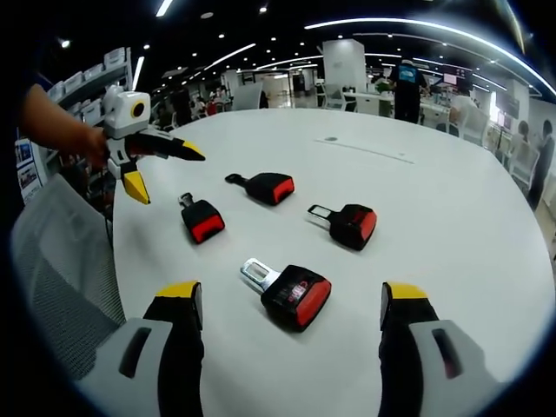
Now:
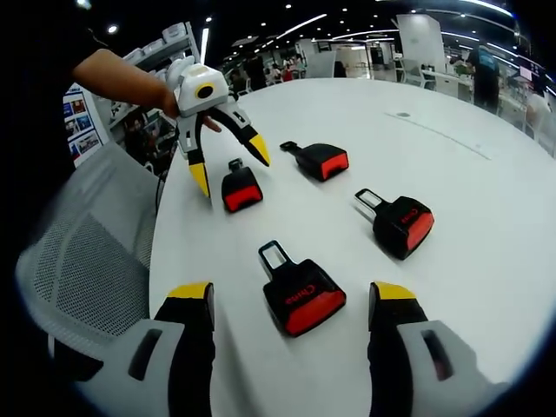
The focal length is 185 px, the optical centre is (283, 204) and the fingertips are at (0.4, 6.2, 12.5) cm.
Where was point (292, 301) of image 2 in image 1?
[293, 298]
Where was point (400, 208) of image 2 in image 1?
[349, 213]
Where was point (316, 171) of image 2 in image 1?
[268, 197]
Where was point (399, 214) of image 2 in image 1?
[349, 216]
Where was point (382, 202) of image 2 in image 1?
[332, 212]
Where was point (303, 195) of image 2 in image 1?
[260, 218]
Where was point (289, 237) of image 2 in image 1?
[262, 253]
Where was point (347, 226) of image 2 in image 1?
[307, 236]
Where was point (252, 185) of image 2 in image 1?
[214, 215]
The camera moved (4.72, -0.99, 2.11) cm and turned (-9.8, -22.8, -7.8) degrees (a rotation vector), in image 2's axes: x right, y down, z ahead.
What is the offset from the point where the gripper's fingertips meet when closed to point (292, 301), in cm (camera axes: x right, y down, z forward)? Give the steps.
Match in image 1: (293, 298)
Lens distortion: small
With the camera's turn undone = (293, 298) rotated by (9.8, 22.8, 7.8) degrees = (357, 273)
Disparity in x = 357 − 292 = 65 px
Pixels from centre = 357 − 283 = 74 px
Depth = (focal length × move right − pixels from centre × move ahead) ÷ disparity = (185 × 4.72 − 74 × 2.11) ÷ 65 = (873.2 − 156.14) ÷ 65 = 717.06 ÷ 65 = 11.0 cm
Right of the camera ≈ 0.6 cm
Down from the camera ≈ 6.4 cm
From the fingertips = (right, down, depth) − fingertips = (0.6, 6.4, 11.0) − (0.4, 6.2, 12.5) = (0.2, 0.2, -1.5) cm
Would the fingertips close on that exact spot? yes
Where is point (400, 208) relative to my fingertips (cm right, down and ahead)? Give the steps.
Match in image 1: (349, 213)
Lens distortion: too large to triangulate
Estimated depth ≈ 14.2 cm
Right of the camera ≈ 10.5 cm
Down from the camera ≈ 0.4 cm
From the fingertips = (right, down, depth) − fingertips = (10.5, 0.4, 14.2) − (0.4, 6.2, 12.5) = (10.1, -5.8, 1.7) cm
Would the fingertips close on that exact spot? no
